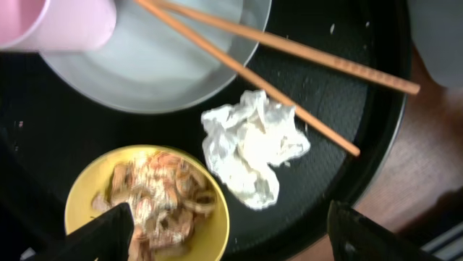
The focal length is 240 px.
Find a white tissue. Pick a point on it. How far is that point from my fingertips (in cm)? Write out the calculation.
Where the fingertips would meet: at (229, 214), depth ≈ 9.5 cm
White tissue: at (255, 138), depth ≈ 17.6 cm
Ahead = object depth - fingertip depth = 17.6 - 9.5 = 8.1 cm
Right of the fingertips ≈ 1.8 cm
Down from the fingertips ≈ -2.8 cm
Distance = √(ahead² + right² + down²) = √(8.1² + 1.8² + (-2.8)²) = 8.8 cm
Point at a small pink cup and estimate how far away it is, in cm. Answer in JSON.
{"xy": [44, 25], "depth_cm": 11.4}
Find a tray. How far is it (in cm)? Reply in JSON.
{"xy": [60, 130], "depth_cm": 20.8}
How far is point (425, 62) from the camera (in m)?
0.203
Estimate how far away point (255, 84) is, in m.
0.178
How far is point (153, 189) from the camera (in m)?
0.202
